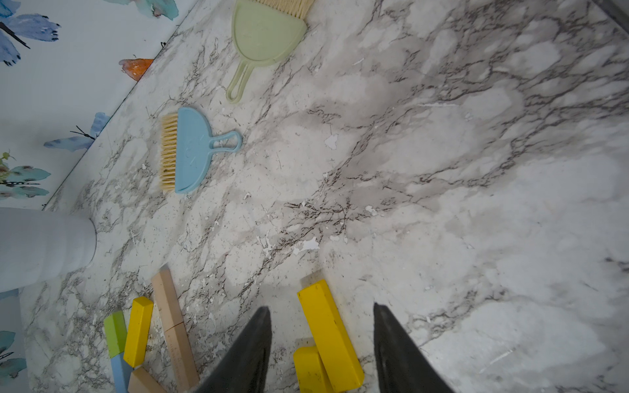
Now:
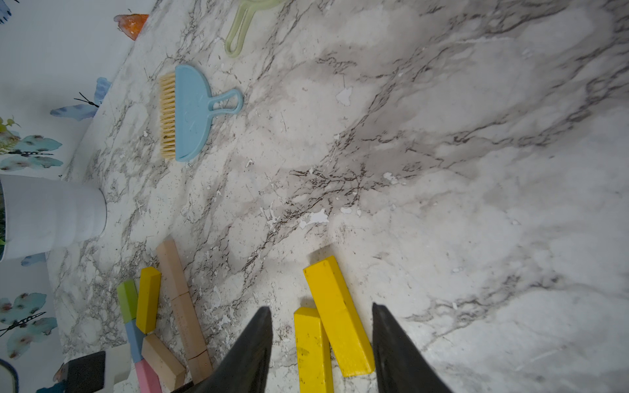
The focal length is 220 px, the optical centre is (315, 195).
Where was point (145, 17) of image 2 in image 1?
[149, 61]
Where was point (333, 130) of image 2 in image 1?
[322, 169]
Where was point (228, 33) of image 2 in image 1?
[229, 83]
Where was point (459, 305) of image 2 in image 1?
[432, 318]
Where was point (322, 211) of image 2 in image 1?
[314, 239]
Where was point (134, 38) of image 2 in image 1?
[136, 79]
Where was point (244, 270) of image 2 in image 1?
[240, 296]
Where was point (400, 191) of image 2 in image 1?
[379, 221]
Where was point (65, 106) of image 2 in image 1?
[60, 138]
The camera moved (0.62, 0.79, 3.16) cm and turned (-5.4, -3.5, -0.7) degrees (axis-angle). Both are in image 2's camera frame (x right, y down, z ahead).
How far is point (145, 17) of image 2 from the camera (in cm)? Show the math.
Same point in image 1: (149, 61)
Lens distortion: small, but non-square pixels can throw off triangulation
Depth by eye ≈ 37.7 cm
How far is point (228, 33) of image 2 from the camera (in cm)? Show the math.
Same point in image 1: (229, 83)
Lens distortion: small, but non-square pixels can throw off triangulation
Depth by eye ≈ 26.2 cm
